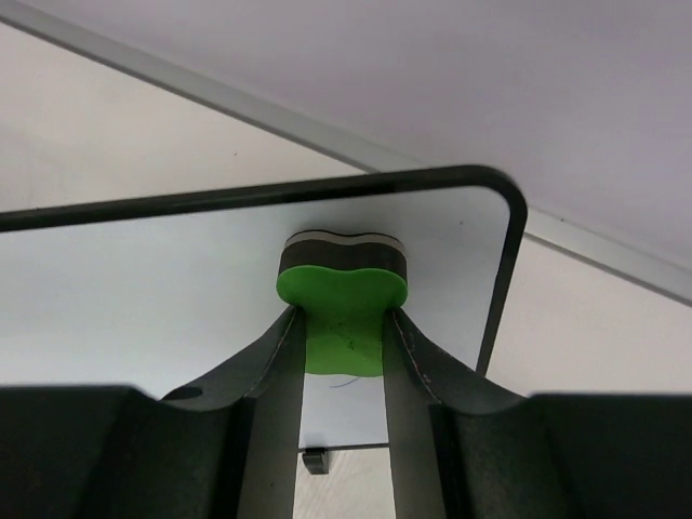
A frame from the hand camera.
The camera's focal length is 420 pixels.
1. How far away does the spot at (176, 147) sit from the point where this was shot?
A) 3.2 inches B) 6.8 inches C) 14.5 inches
C
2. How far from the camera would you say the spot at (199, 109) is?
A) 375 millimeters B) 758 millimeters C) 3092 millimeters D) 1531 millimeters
A
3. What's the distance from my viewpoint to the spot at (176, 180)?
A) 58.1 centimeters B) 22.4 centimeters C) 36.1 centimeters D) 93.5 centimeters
C
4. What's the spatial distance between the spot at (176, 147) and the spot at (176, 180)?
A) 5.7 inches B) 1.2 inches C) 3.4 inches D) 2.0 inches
B
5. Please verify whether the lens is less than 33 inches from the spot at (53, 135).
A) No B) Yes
B
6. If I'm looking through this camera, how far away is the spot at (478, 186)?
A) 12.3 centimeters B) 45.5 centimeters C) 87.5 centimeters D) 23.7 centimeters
A
